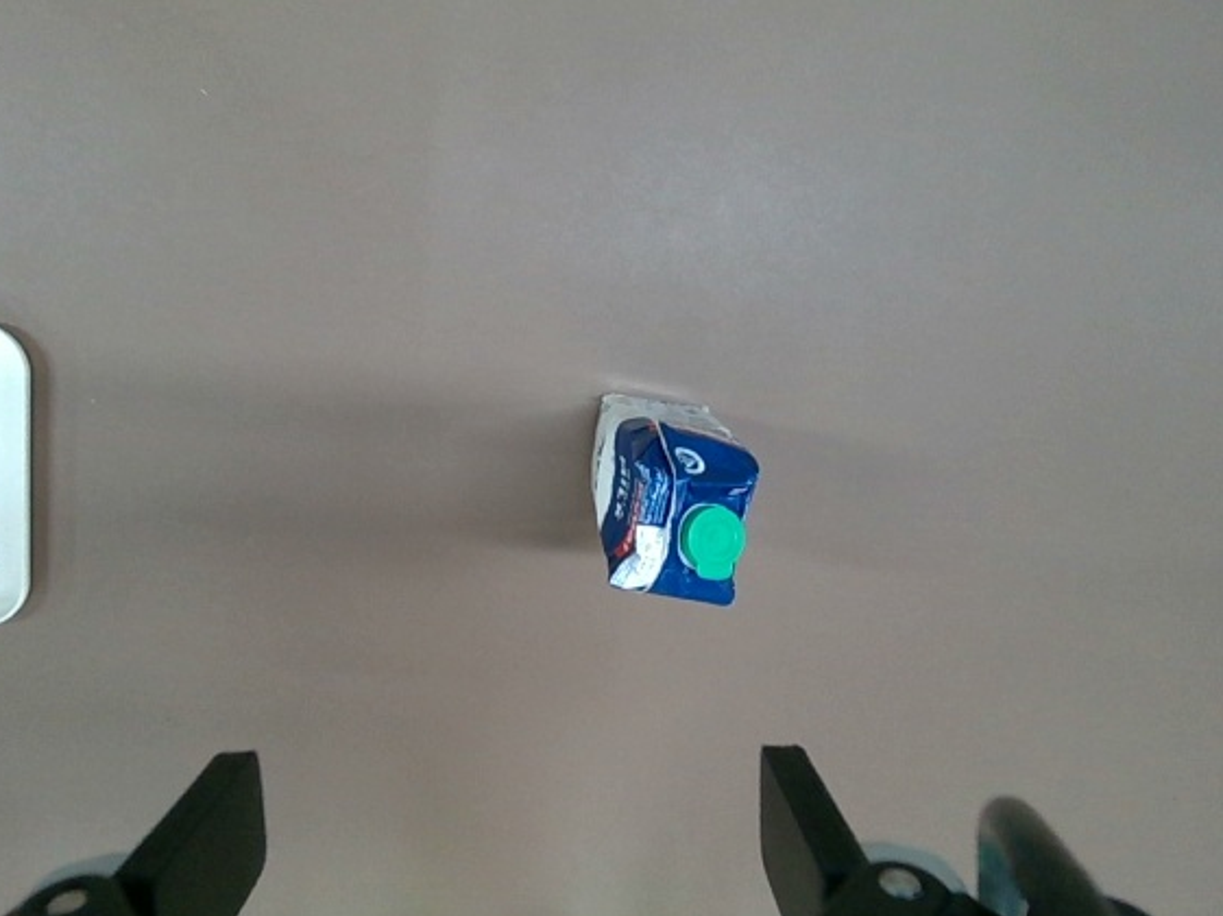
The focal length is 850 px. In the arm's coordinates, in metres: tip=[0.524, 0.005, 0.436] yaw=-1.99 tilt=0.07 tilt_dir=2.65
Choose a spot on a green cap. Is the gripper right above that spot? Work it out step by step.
Green cap: pixel (709, 533)
Going straight down, the gripper lands at: (549, 425)
Offset right in the image ≈ 0.081 m
Offset up in the image ≈ -0.026 m
Image right, in the arm's axes = (cos(yaw), sin(yaw)) = (cos(-1.99), sin(-1.99)) = (-0.407, -0.913)
Image up, in the arm's axes = (-sin(yaw), cos(yaw)) = (0.913, -0.407)
Move = offset right × image right + offset up × image up = 0.081 × (-0.407, -0.913) + (-0.026) × (0.913, -0.407) = (-0.057, -0.063) m
Target = tip + move = (0.524, 0.005) + (-0.057, -0.063) = (0.467, -0.058) m
Distance to move = √((-0.057)² + (-0.063)²) = 0.085 m
Lined up (within 0.02 m)? 0.085 ≥ 0.02, so no
